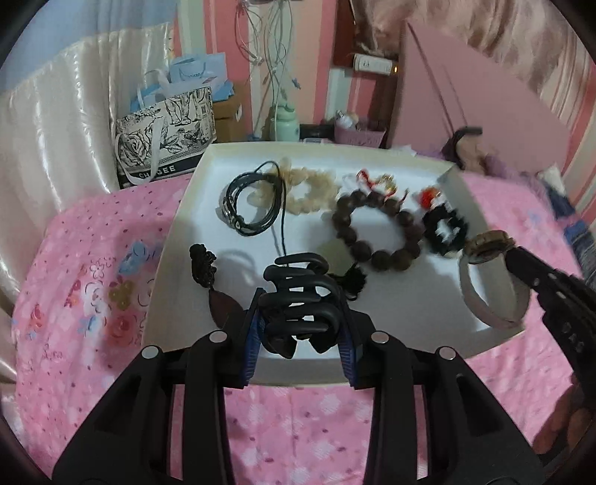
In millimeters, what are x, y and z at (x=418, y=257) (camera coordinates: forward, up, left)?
(207, -19, -120)

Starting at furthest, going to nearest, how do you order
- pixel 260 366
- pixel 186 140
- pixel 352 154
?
pixel 186 140
pixel 352 154
pixel 260 366

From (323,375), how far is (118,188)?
0.430 metres

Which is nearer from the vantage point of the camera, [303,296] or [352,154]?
[303,296]

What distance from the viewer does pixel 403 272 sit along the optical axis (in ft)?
0.647

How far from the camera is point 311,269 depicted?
0.347 ft

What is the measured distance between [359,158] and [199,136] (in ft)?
1.158

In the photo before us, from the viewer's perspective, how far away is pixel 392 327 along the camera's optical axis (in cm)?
16.7

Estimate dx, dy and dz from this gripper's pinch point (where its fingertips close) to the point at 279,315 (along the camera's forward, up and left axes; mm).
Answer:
(-38, 3, 7)

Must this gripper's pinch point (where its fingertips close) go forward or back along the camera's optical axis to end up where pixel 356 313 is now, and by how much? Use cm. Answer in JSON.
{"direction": "back", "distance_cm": 4.1}

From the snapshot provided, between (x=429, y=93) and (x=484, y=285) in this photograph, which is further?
(x=429, y=93)

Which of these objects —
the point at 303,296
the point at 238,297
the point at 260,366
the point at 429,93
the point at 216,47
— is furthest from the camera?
the point at 429,93

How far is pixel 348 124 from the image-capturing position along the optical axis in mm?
769

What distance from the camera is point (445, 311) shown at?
174 mm

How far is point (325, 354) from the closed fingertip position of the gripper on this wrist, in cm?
6.1

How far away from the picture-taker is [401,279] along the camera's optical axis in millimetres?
192

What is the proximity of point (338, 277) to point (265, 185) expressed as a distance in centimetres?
12.0

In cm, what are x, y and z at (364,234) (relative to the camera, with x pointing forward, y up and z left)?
(21.9, 0.3, -6.5)

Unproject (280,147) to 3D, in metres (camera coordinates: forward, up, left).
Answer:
(0.251, 0.104, 0.020)

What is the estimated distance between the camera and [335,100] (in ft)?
2.559

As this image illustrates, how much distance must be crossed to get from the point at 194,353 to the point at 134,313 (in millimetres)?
144

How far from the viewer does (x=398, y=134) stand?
29.32 inches

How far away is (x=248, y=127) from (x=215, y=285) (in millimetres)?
818

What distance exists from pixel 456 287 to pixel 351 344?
0.601 ft

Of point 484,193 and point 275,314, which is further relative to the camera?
point 484,193

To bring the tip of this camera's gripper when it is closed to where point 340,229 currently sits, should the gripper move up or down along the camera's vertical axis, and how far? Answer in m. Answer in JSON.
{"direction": "up", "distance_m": 0.042}

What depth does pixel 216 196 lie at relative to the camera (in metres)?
0.240
